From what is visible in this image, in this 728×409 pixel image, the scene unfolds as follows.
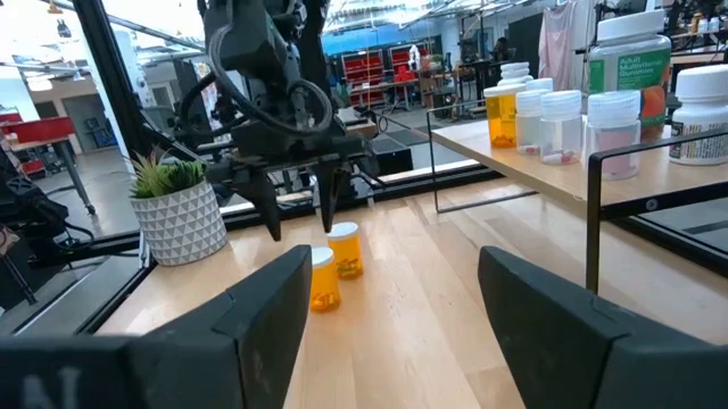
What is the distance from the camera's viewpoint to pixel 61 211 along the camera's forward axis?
0.728 metres

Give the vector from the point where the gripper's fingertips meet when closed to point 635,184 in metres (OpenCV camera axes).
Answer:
(0.179, -0.033, 0.147)

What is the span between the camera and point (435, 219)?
66.3 centimetres

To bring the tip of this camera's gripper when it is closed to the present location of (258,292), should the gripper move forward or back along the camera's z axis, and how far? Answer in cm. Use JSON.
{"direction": "back", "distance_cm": 3.5}

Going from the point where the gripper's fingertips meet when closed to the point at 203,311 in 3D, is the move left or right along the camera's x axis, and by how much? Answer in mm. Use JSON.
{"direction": "left", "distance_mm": 40}

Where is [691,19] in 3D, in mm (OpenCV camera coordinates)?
(2175, -1237, 2438)

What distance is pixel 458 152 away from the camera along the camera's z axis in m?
0.489

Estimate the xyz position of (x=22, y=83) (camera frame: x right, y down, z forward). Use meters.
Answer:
(-3.250, -1.159, 3.473)

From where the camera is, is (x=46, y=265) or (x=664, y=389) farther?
(x=46, y=265)

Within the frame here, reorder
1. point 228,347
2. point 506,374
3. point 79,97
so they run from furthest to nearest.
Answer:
point 79,97
point 506,374
point 228,347

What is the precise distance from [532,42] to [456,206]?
3.900 metres

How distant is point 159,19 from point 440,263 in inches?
162.41

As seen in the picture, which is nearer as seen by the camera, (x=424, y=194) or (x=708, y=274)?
(x=708, y=274)

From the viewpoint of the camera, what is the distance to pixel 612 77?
0.348 m

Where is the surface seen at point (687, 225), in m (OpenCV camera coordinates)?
(0.401, 0.025, 0.453)

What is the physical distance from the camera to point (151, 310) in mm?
508

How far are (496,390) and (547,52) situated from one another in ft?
13.799

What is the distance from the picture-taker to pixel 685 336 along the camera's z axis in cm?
6.1

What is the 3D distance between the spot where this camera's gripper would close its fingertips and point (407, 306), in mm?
332

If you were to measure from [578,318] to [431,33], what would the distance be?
457.7 cm

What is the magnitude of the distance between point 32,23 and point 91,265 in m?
4.219

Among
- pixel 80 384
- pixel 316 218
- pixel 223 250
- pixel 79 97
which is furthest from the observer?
pixel 79 97

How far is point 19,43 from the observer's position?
135.11 inches

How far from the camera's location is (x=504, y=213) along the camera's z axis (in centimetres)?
63.6

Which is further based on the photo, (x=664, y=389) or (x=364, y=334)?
(x=364, y=334)

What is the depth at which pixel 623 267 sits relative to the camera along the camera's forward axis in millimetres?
419

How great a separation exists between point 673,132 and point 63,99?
4.768 meters
